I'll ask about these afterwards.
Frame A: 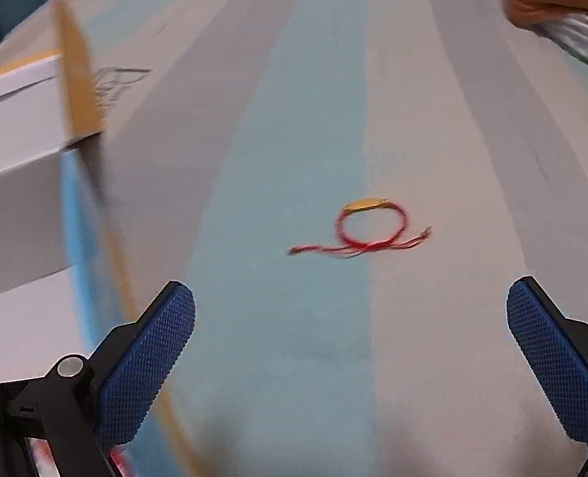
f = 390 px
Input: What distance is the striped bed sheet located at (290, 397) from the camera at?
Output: 25.5 cm
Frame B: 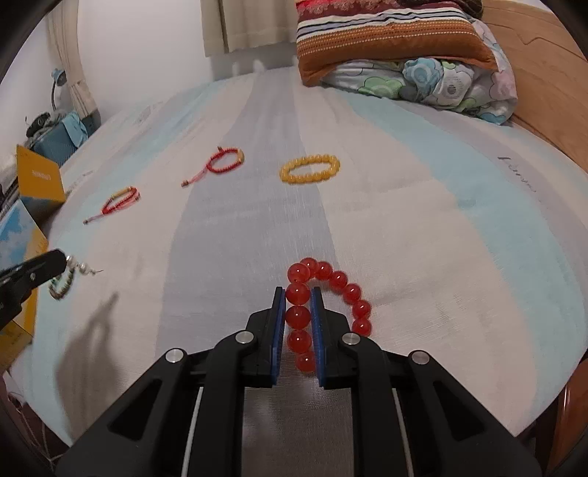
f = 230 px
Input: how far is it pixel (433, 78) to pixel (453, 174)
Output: 44.2 cm
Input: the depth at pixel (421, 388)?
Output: 4.9 cm
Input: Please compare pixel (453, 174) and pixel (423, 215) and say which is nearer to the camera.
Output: pixel (423, 215)
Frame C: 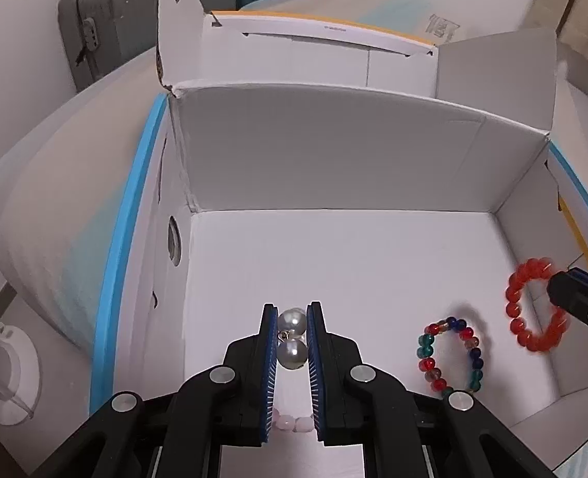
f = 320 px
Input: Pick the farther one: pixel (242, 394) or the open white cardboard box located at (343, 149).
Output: the open white cardboard box located at (343, 149)
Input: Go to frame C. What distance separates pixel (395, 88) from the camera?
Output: 40.6 cm
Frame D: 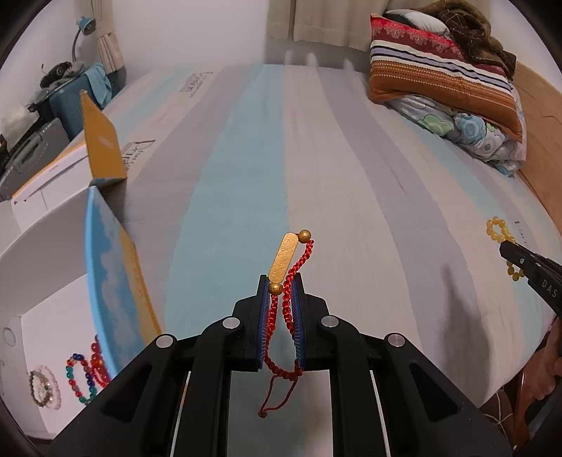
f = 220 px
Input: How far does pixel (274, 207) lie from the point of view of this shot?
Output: 30.6 cm
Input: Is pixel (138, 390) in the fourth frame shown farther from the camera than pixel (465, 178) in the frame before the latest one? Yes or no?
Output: no
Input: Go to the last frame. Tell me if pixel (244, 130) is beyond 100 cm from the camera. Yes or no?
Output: no
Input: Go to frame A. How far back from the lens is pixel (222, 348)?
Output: 27.7 cm
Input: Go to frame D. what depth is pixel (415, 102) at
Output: 58.0 cm
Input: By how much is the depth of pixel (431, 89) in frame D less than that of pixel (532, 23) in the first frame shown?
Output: 16.9 cm
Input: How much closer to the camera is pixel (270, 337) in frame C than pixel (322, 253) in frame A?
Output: 22.8 cm
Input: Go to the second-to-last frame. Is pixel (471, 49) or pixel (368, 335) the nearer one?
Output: pixel (368, 335)
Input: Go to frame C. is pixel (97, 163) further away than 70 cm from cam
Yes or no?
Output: no
